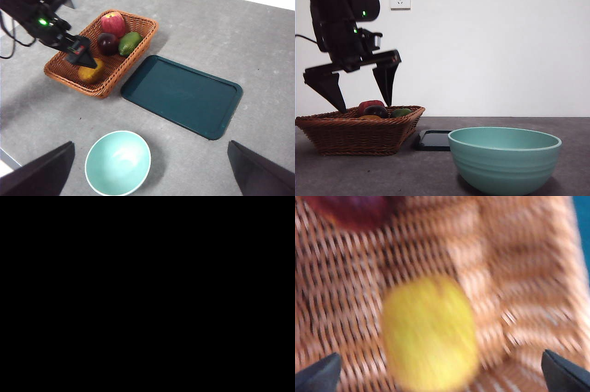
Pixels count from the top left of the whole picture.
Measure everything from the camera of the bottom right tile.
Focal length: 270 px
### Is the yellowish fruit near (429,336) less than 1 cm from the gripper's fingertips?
no

